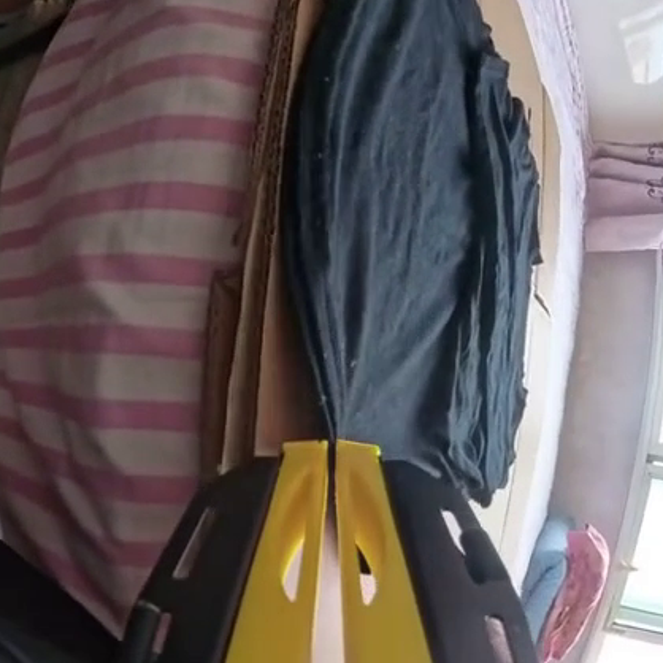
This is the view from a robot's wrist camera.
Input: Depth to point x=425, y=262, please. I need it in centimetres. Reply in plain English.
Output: The distance from the camera to point x=425, y=262 is 40.7 centimetres.
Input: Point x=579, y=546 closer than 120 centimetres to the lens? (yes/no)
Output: no
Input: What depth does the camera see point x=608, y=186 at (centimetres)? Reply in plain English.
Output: Point x=608, y=186 has a depth from the camera of 247.1 centimetres.
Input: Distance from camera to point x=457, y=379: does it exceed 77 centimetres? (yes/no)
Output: no
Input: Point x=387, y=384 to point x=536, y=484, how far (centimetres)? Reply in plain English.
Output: The direct distance between point x=387, y=384 and point x=536, y=484 works out to 162.9 centimetres.
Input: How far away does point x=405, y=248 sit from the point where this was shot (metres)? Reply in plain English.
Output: In camera coordinates, point x=405, y=248 has a depth of 0.366 metres.
